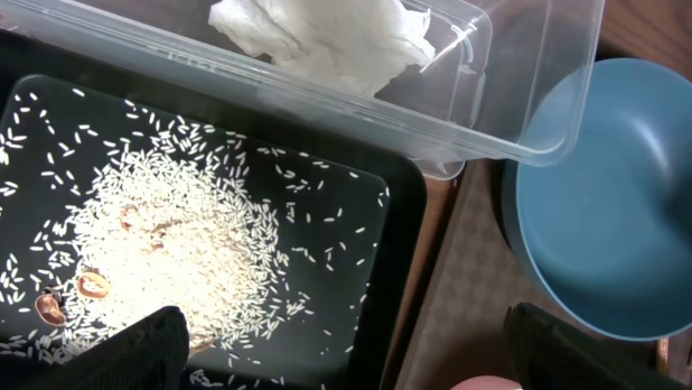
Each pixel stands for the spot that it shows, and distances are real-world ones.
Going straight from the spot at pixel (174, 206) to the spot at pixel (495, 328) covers 10.1 in.
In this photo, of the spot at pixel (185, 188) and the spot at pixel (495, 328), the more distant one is the spot at pixel (495, 328).
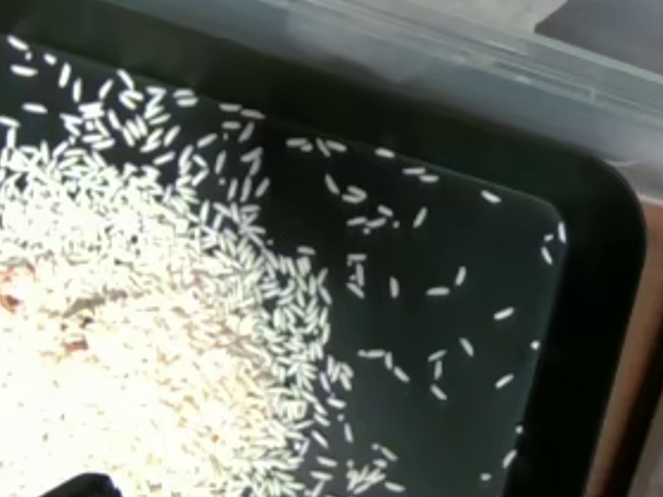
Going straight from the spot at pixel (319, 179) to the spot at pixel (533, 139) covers 2.8 in.
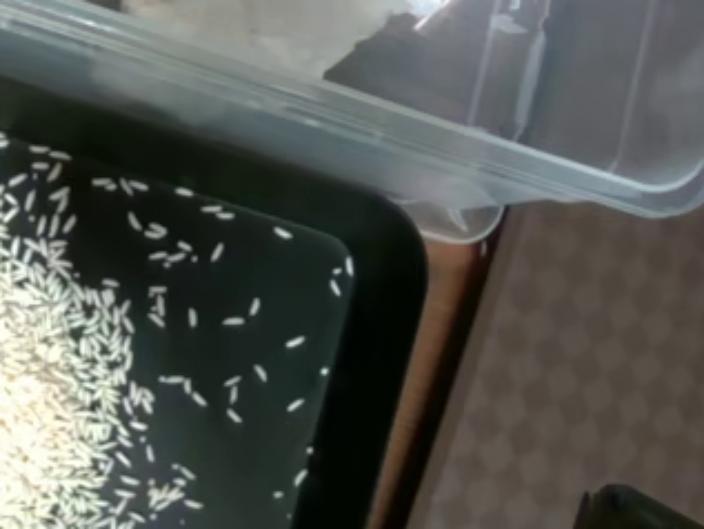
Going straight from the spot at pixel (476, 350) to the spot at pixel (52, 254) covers 6.4 in.
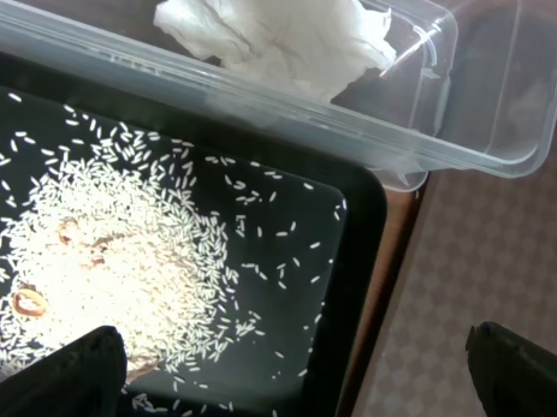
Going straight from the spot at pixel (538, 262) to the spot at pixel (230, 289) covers 9.4 in.
